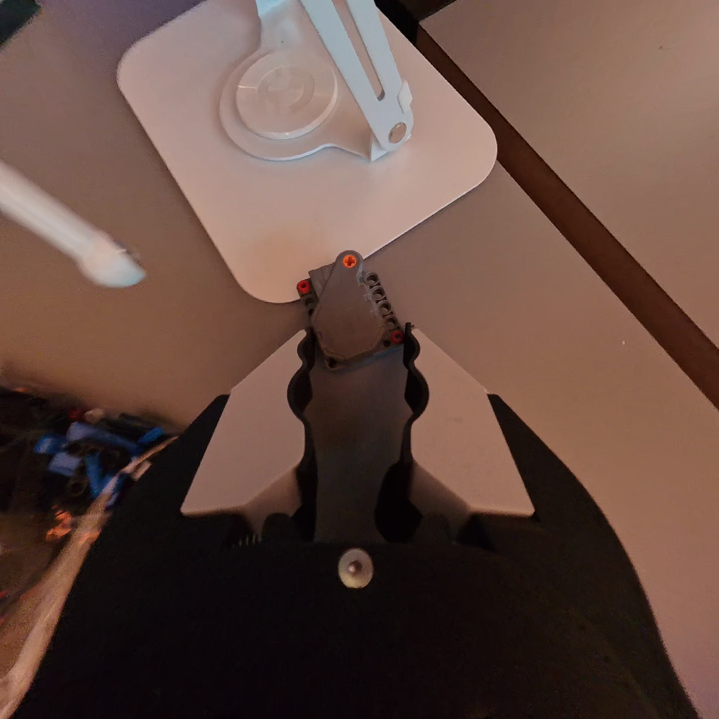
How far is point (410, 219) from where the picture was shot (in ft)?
0.551

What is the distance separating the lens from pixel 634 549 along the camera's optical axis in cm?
13.2

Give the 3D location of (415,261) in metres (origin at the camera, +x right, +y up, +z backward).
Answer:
(0.031, 0.054, -0.167)

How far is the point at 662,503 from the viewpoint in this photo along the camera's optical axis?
0.134 meters

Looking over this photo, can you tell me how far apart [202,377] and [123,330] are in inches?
2.25

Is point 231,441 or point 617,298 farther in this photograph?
point 617,298

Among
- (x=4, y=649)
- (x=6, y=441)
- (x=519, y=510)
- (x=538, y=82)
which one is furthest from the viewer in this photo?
(x=538, y=82)

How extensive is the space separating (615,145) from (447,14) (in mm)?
138

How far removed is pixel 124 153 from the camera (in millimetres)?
198

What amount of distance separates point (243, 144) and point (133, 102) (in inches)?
3.67

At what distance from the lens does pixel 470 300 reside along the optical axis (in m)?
0.160

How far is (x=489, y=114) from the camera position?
0.589 feet

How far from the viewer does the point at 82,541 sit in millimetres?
133

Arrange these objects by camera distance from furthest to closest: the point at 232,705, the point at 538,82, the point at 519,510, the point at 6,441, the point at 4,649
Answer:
the point at 538,82 → the point at 6,441 → the point at 4,649 → the point at 519,510 → the point at 232,705

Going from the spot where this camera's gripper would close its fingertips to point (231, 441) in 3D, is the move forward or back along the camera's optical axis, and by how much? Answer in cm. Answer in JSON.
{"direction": "back", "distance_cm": 7.6}

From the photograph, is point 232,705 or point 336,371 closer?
point 232,705

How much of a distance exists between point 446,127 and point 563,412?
0.559ft

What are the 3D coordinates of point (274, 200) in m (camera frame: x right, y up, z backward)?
(-0.050, 0.094, -0.178)

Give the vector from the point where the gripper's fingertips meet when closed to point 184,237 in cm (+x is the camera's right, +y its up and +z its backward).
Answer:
(-10.6, 5.9, -3.0)

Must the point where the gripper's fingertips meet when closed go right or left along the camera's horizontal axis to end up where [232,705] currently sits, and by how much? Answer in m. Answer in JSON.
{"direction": "left", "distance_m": 0.016}

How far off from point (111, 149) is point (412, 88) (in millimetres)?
198

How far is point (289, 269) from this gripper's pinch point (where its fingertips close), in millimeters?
56

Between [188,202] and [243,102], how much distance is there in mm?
68

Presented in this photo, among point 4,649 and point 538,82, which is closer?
point 4,649

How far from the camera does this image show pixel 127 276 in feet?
0.201

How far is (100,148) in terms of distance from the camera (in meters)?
0.200

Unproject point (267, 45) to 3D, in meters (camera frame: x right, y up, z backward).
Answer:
(-0.059, 0.201, -0.193)
